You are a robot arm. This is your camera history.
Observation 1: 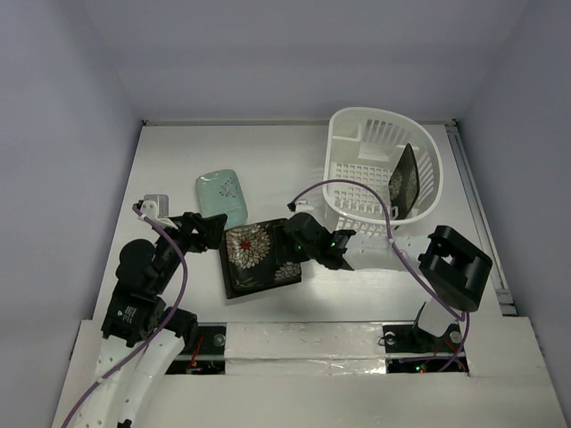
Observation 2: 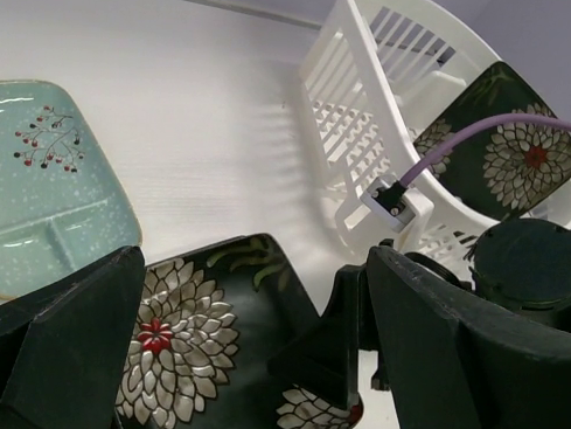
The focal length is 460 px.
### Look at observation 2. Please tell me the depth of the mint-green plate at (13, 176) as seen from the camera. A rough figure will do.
approximately 15 inches

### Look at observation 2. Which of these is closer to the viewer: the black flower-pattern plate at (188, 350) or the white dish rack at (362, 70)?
the black flower-pattern plate

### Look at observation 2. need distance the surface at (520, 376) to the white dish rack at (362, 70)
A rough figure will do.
approximately 18 inches

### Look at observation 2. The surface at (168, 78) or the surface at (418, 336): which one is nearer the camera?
the surface at (418, 336)

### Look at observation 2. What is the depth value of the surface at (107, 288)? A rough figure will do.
approximately 5 inches

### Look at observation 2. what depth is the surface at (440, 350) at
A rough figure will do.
approximately 4 inches

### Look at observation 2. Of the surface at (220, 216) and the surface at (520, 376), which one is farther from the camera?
the surface at (220, 216)

